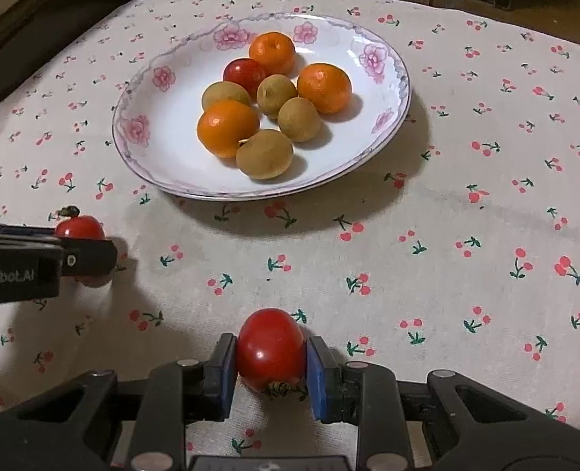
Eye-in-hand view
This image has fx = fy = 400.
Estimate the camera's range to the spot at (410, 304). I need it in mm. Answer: 182 mm
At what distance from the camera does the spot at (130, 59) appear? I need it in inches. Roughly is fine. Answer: 13 in
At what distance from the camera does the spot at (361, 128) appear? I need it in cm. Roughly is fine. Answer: 23 cm
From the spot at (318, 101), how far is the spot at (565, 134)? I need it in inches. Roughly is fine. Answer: 7 in
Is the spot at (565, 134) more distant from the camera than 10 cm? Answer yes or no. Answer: Yes
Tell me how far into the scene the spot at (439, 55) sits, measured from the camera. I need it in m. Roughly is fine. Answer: 0.28 m
